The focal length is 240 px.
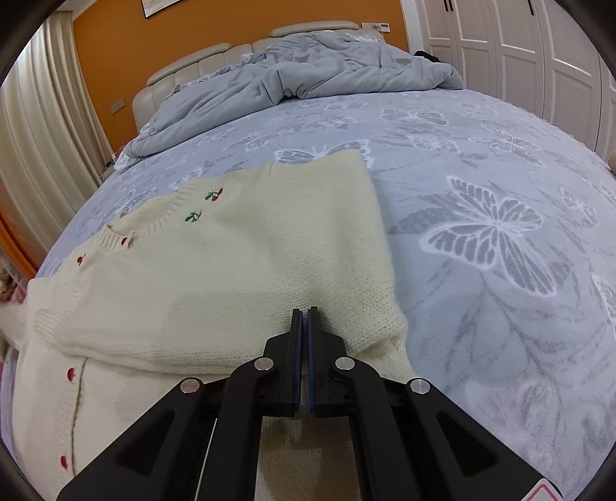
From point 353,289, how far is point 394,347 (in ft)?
0.109

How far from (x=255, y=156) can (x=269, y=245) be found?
241 millimetres

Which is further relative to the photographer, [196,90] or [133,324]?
[196,90]

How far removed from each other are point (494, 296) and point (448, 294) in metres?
0.031

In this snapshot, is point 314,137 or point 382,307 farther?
point 314,137

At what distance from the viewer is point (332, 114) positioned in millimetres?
441

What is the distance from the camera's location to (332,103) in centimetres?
55.2

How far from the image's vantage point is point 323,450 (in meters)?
0.078

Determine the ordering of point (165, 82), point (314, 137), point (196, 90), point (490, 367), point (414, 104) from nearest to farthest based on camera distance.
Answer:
1. point (490, 367)
2. point (314, 137)
3. point (414, 104)
4. point (196, 90)
5. point (165, 82)

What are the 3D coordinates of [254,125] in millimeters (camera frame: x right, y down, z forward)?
(-133, -331, 514)

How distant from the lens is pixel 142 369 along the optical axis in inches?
4.44

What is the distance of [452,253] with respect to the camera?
0.442ft

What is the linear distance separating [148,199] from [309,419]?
0.414 metres

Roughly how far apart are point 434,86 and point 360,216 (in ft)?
2.968

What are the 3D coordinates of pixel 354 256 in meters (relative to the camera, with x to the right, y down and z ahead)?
(0.024, -0.002, 0.122)

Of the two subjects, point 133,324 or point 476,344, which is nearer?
point 476,344

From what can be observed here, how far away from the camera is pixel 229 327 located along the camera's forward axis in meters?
0.116

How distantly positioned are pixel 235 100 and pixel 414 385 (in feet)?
2.890

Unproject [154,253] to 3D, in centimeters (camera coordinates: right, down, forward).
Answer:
(-13.7, -0.6, 18.1)

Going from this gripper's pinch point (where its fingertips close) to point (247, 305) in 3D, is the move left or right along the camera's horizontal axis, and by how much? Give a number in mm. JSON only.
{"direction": "left", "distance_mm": 34}

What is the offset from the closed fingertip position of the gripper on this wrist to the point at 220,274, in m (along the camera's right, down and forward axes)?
(-0.058, -0.027, 0.017)

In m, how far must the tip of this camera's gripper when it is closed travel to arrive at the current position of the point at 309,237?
0.052

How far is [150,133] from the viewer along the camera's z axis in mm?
658

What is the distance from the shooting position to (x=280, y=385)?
68mm

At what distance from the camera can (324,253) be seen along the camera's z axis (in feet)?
0.430

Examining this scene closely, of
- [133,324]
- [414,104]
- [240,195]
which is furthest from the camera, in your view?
[414,104]

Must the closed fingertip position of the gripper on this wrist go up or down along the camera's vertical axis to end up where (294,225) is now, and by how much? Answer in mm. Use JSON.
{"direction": "up", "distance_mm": 58}
